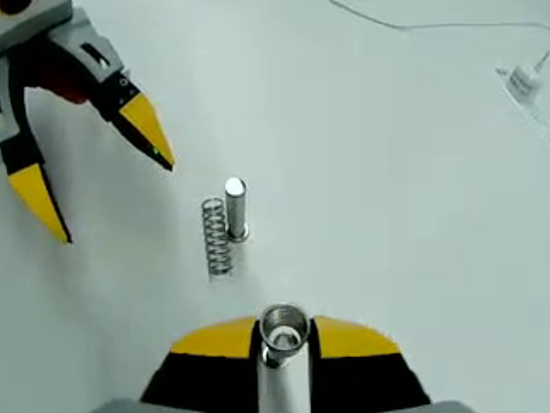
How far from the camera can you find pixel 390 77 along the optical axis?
1.165 feet

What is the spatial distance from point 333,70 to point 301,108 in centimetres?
7.1

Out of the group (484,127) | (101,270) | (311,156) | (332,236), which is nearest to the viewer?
(101,270)

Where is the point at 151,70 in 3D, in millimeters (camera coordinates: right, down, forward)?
(-127, -133, 329)

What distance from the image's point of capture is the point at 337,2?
0.436 meters

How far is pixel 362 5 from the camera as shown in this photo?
0.438 meters

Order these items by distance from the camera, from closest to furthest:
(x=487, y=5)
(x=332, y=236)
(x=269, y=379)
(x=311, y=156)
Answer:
(x=269, y=379)
(x=332, y=236)
(x=311, y=156)
(x=487, y=5)

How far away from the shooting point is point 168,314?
215 mm

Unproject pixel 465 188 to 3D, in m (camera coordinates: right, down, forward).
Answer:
(0.168, -0.011, 0.287)

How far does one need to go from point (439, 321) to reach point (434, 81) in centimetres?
27.0

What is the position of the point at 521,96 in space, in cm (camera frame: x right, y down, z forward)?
(30.6, -12.4, 35.3)

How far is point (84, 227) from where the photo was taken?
0.780 ft

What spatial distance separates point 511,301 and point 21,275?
14.46 inches

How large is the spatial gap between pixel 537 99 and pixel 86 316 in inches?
21.44

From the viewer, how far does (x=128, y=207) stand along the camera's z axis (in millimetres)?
251

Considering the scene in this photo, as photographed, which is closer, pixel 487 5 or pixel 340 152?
pixel 340 152

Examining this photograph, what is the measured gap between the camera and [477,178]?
29.4 centimetres

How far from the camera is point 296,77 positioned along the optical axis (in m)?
0.340

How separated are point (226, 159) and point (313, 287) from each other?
120 mm

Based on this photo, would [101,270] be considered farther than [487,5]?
No

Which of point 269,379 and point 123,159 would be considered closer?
point 269,379

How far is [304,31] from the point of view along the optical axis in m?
0.386

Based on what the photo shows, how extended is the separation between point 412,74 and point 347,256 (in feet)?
0.785
